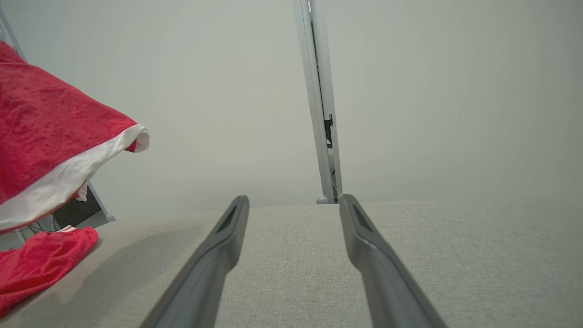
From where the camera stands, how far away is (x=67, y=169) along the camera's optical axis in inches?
10.06

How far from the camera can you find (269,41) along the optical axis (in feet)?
1.974

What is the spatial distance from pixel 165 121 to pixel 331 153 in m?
0.566

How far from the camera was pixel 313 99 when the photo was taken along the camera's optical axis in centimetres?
64.1

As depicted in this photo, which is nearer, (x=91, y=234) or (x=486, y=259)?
(x=486, y=259)

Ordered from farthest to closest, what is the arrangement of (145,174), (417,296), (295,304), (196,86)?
(145,174) → (196,86) → (295,304) → (417,296)

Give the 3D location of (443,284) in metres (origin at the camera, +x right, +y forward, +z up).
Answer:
(0.161, 0.231, -0.110)

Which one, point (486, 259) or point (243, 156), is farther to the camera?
point (243, 156)

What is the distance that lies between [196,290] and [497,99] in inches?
30.11

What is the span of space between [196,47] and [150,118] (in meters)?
0.294

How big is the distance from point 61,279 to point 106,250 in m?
0.081

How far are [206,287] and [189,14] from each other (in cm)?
78.1

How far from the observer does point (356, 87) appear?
0.610 meters

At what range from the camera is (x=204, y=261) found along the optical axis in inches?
2.80

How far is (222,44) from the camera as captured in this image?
2.057 ft

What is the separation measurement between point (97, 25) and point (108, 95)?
21.2 centimetres

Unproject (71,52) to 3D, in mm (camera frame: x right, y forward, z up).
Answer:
(-743, 720, 434)

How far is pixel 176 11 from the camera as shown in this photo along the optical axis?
0.614m

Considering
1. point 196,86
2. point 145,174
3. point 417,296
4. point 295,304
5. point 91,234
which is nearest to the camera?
point 417,296

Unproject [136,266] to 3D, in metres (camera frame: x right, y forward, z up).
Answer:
(-0.252, 0.357, -0.140)

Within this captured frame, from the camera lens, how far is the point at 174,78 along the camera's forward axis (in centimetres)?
69.0

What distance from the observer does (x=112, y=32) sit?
0.668 metres

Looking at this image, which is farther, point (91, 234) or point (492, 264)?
point (91, 234)
